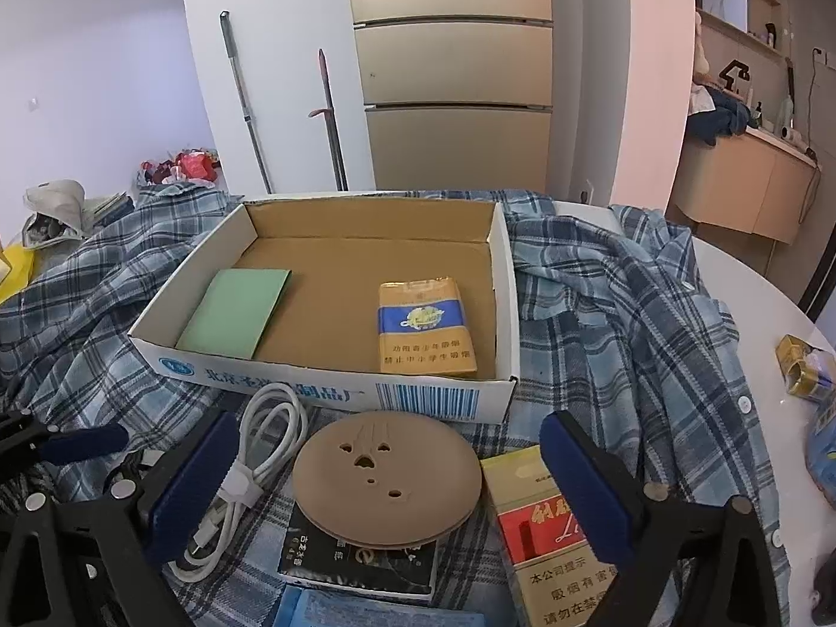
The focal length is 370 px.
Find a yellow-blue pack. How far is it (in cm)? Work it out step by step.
Location: (422, 321)
Edge pixels: (378, 328), (466, 325)
Size in the image = sqrt((466 - 378)**2 + (328 - 325)**2) = 88 px
Physical size ~ 5.2 cm
Distance from the camera = focal length * physical size / size in the image = 370 * 5.2 / 88 = 21.9 cm
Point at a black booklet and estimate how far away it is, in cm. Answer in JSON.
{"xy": [316, 558], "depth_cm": 12.2}
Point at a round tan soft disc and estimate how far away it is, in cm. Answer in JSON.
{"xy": [382, 480], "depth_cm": 13.9}
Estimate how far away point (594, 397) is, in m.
0.187
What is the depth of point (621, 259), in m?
0.214
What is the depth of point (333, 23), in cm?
114.3
